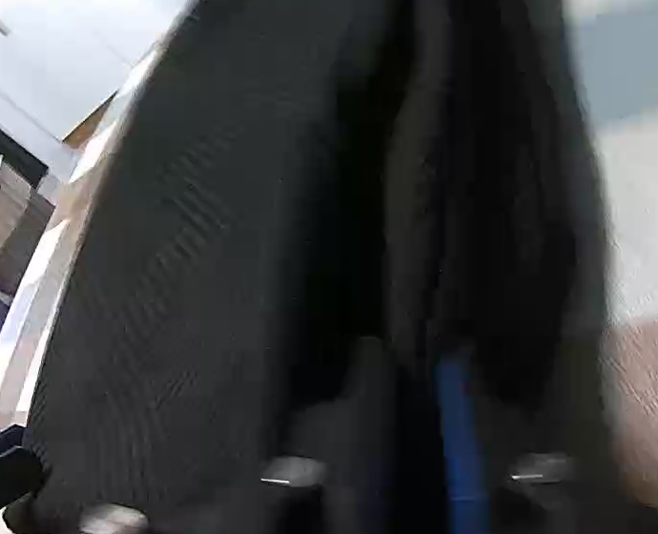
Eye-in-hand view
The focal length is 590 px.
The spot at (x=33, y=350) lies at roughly 401 millimeters from the camera.
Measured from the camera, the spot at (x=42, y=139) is 3008 millimeters away.
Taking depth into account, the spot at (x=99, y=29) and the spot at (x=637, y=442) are 2784 millimeters apart.
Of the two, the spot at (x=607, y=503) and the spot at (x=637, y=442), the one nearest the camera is the spot at (x=607, y=503).
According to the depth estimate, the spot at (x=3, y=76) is 2712 millimeters from the camera.
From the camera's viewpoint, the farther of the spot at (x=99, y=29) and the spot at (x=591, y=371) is the spot at (x=99, y=29).
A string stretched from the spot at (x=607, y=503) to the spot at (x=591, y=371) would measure 53 millimeters.
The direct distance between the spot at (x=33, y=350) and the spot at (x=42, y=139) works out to 3072 millimeters.
